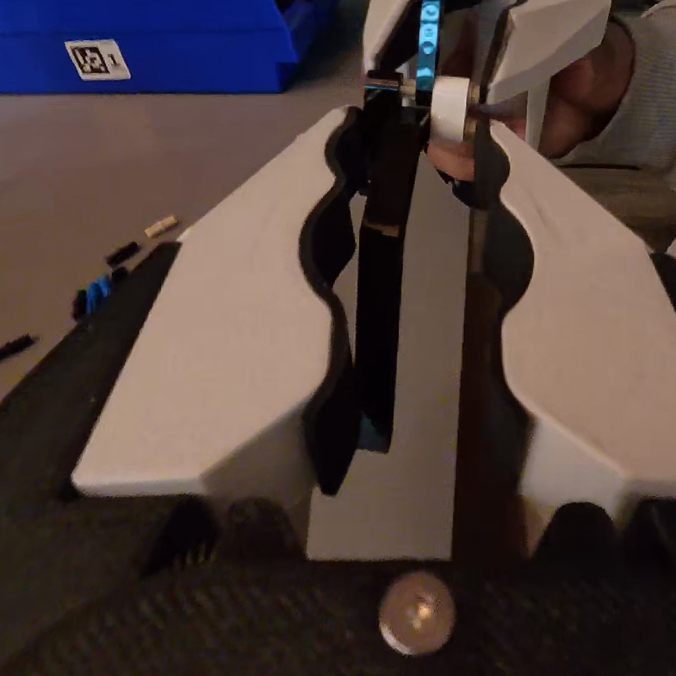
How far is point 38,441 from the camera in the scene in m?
0.077

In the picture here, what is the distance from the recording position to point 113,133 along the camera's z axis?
0.429 m

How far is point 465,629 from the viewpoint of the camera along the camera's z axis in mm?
56

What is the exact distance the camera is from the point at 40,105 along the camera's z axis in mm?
479

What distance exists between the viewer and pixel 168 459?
73 millimetres

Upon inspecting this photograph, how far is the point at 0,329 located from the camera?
0.313 meters

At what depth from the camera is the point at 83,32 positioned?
0.429 meters

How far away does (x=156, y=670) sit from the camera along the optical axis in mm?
57

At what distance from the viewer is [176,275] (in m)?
0.093
